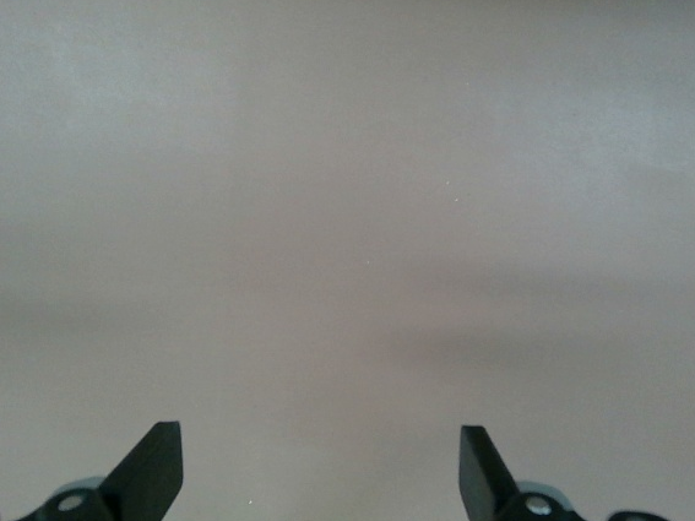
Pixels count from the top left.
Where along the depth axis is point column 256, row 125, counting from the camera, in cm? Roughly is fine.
Close to 53 centimeters.
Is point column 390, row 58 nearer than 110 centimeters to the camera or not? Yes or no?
yes
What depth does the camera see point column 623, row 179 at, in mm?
I'd say 550 millimeters.
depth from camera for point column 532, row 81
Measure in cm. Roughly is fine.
About 52 centimeters.
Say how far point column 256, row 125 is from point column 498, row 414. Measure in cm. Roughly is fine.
About 47 centimeters, straight-line.
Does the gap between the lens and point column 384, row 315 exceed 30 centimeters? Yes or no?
yes
